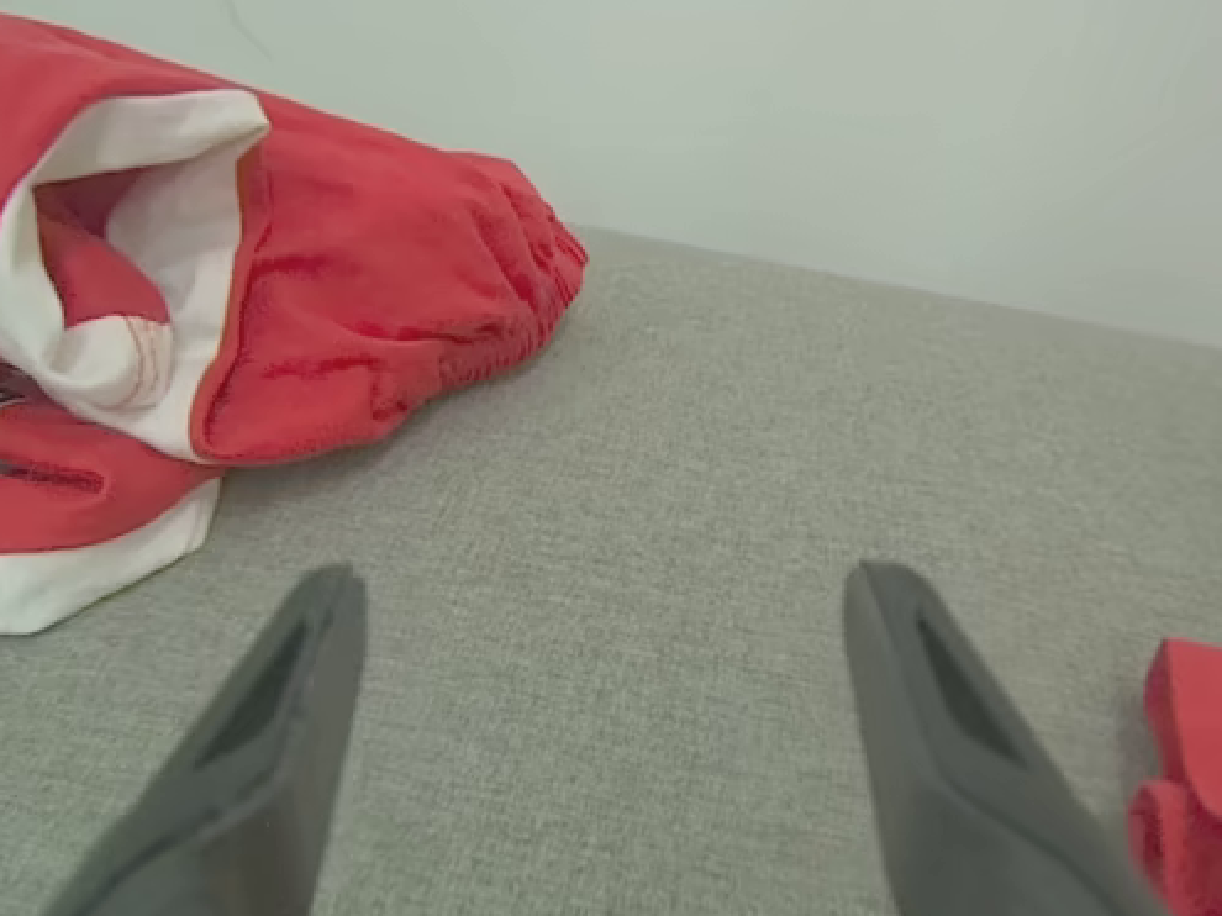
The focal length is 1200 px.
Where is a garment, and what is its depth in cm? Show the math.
Location: (102, 275)
Opposite edges: (37, 629), (205, 74)
Apparent span = √((205 - 37)² + (629 - 74)²) = 580 px
Physical span ≈ 12.0 cm
Distance = focal length · physical span / apparent span = 1200 · 12.0 / 580 = 24.8 cm
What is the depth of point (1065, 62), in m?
0.546
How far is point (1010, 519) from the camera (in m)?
0.300
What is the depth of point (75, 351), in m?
0.239
